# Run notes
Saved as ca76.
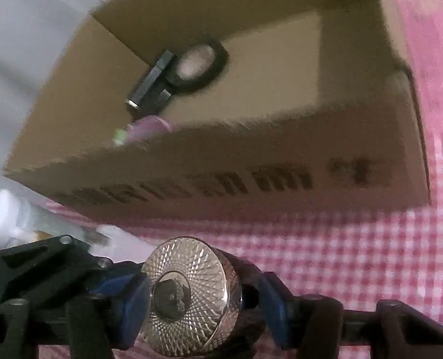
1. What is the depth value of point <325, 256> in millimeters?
209mm.
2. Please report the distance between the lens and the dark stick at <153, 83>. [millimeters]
395mm.
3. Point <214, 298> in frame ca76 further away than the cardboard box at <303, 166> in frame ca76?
No.
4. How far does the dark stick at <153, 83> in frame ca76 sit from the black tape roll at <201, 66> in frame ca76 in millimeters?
63mm.
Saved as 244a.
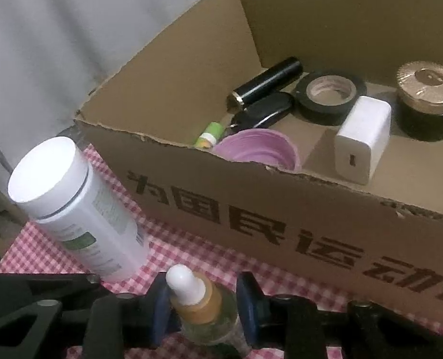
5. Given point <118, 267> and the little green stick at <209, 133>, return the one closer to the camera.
Point <118, 267>.
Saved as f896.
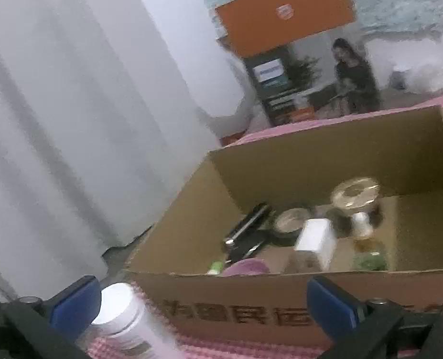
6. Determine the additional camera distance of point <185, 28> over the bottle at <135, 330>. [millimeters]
1291mm.
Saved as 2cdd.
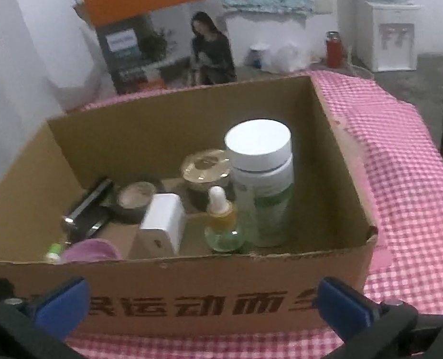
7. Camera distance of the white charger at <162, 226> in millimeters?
317mm.
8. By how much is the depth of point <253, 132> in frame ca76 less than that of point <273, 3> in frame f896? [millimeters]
924mm.
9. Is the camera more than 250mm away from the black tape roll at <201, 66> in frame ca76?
Yes.
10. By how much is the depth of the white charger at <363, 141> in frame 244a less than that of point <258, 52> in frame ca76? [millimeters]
116mm.
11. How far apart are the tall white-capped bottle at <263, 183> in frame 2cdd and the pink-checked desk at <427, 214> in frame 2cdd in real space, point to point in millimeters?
183mm.
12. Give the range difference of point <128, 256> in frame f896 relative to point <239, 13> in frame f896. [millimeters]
356mm.
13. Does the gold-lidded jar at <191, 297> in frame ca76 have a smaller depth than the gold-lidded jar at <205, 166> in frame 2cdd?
Yes.
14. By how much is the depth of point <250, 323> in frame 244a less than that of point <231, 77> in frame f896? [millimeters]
1790mm.
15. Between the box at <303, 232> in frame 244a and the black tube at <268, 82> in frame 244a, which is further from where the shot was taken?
The black tube.
